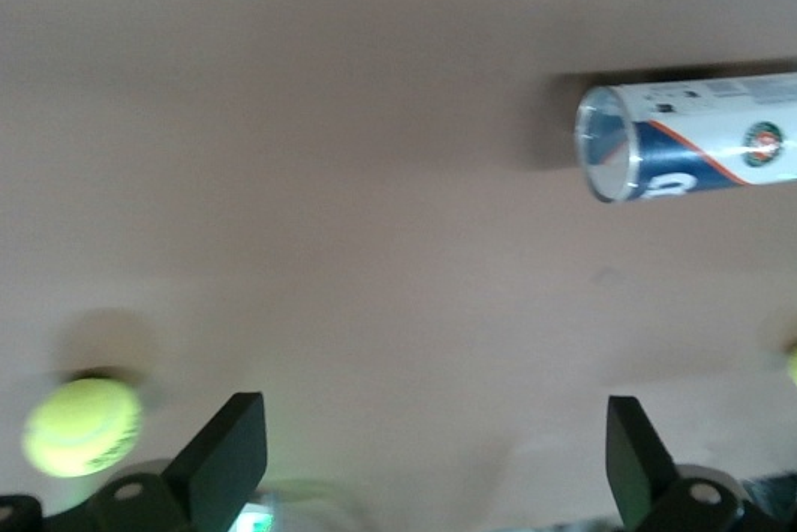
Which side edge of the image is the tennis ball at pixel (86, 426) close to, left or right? Left
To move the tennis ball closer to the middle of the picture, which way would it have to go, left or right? Right
